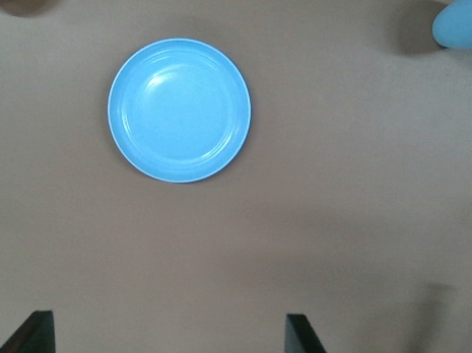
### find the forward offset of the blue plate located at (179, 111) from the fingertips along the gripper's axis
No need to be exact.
42 centimetres

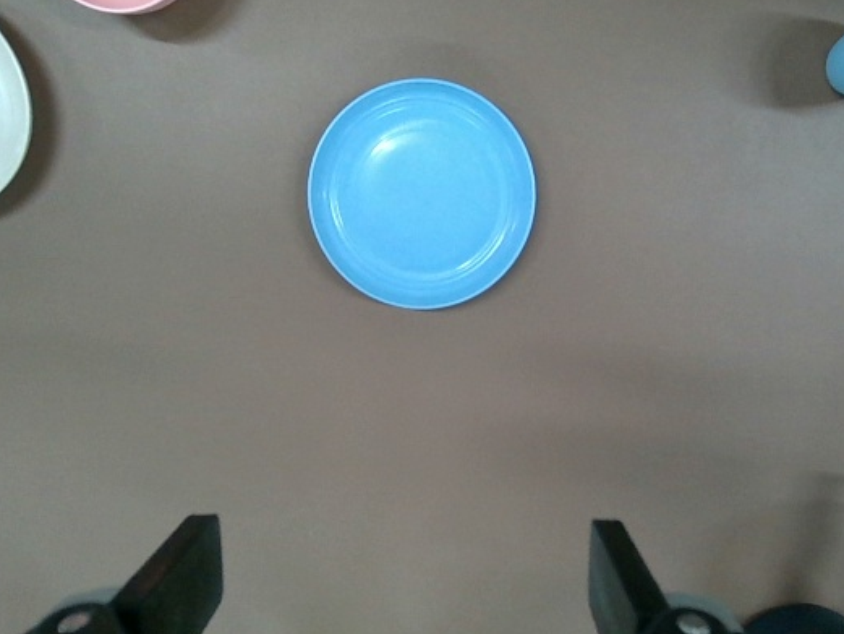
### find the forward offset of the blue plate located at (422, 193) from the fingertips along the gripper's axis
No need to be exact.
42 centimetres

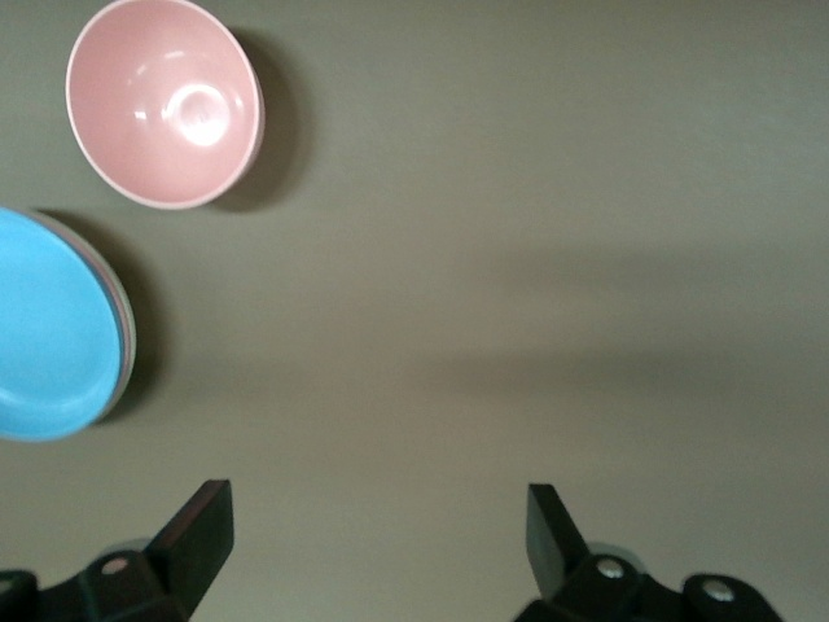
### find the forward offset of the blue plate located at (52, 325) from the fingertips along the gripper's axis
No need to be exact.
27 centimetres

